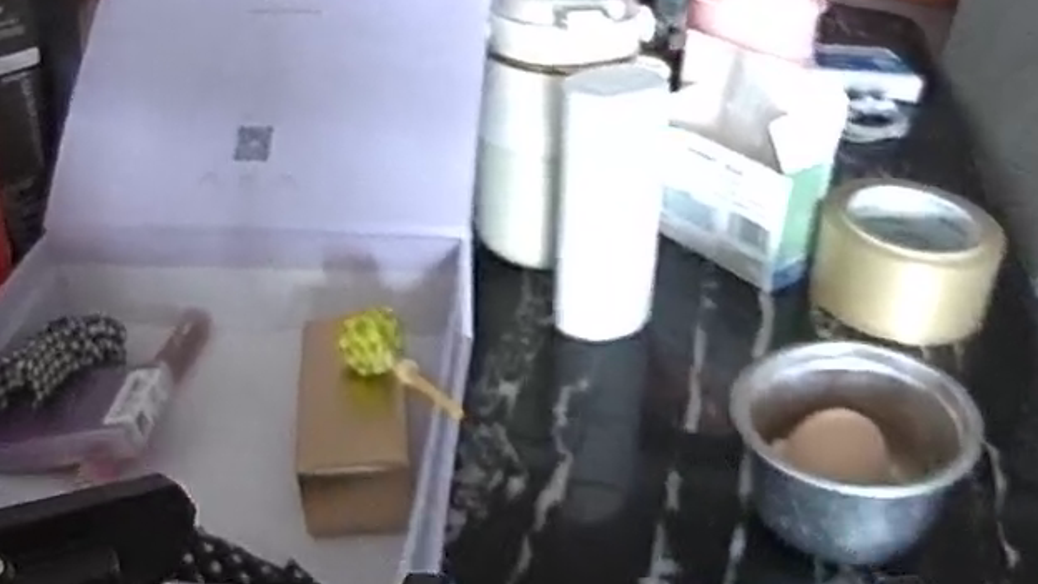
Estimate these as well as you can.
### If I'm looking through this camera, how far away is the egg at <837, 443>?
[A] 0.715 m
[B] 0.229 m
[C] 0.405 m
C

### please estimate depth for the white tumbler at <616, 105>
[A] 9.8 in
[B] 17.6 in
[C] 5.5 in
B

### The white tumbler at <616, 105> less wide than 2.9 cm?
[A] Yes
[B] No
B

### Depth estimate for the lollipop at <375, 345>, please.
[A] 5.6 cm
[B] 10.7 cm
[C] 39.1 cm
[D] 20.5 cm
C

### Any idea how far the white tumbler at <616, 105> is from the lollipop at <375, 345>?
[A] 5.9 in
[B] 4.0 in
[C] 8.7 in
A

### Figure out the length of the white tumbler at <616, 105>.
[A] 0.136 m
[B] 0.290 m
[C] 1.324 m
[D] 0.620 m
A

